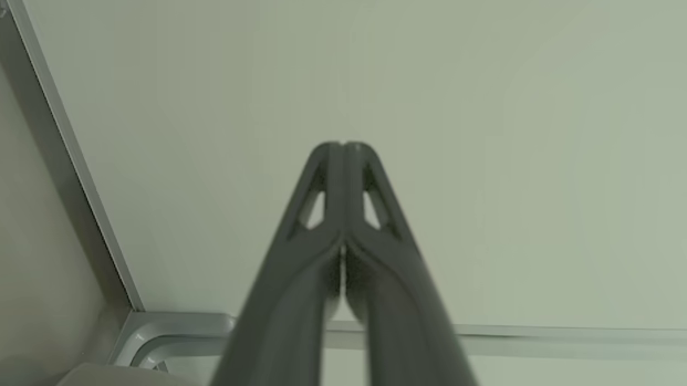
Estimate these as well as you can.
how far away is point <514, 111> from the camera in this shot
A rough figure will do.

~631 mm

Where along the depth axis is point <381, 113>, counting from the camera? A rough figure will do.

~652 mm

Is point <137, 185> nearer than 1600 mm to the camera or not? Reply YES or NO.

YES

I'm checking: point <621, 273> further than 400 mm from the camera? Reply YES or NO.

YES

